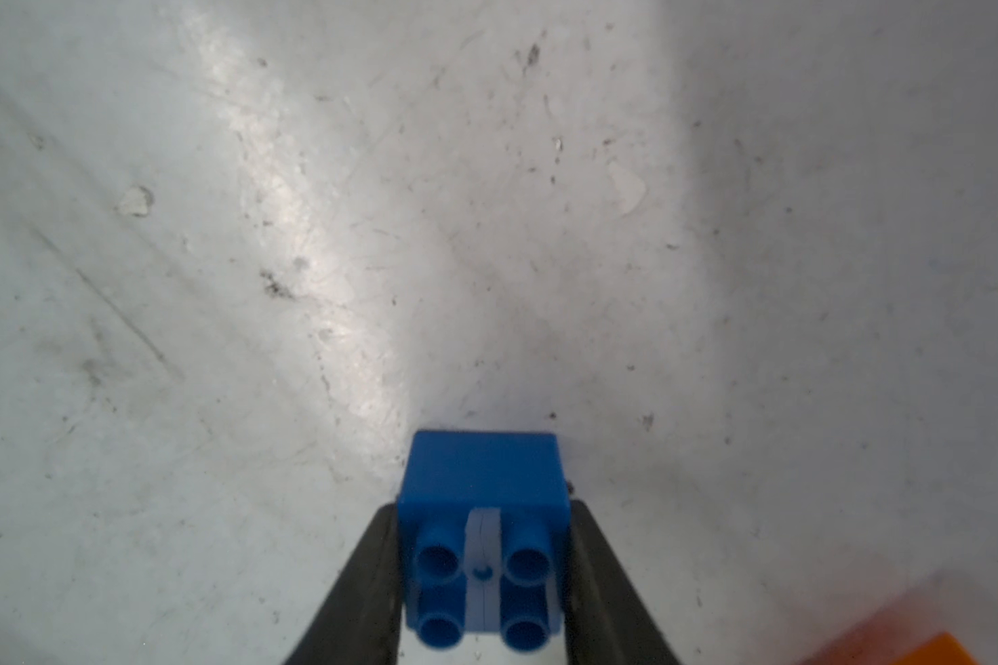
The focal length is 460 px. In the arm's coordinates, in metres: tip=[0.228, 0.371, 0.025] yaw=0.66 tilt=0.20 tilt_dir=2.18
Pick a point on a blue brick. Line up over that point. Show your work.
Blue brick: at (481, 500)
Spot straight below the gripper: (489, 530)
Offset right in the image ≈ -0.002 m
Offset up in the image ≈ 0.014 m
Image right, in the arm's axes = (cos(yaw), sin(yaw)) = (cos(0.66), sin(0.66)) = (0.790, 0.613)
Image up, in the arm's axes = (-sin(yaw), cos(yaw)) = (-0.613, 0.790)
Move = offset right × image right + offset up × image up = -0.002 × (0.790, 0.613) + 0.014 × (-0.613, 0.790) = (-0.010, 0.010) m
New position = tip + move = (0.228, 0.371) + (-0.010, 0.010) = (0.218, 0.381) m
Distance to move = √((-0.010)² + 0.010²) = 0.014 m
Already lined up (within 0.02 m)? 0.014 < 0.02, so yes
